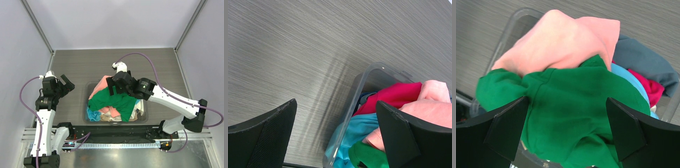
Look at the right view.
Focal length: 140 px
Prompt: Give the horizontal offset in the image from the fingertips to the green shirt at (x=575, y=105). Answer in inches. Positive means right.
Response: +0.4

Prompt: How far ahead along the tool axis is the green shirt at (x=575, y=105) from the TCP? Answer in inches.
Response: 0.2

